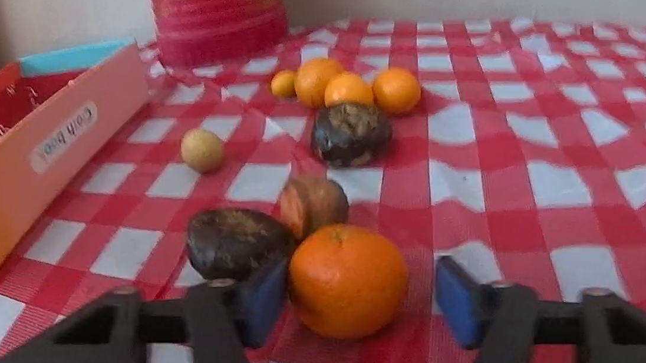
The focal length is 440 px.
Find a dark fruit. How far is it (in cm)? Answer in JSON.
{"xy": [348, 135], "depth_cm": 23.4}
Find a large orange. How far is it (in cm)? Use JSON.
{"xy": [348, 276], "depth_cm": 13.6}
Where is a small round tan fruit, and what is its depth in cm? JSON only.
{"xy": [201, 148], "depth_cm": 23.7}
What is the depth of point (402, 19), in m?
0.519
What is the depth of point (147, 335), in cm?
8.2
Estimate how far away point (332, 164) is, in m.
0.241
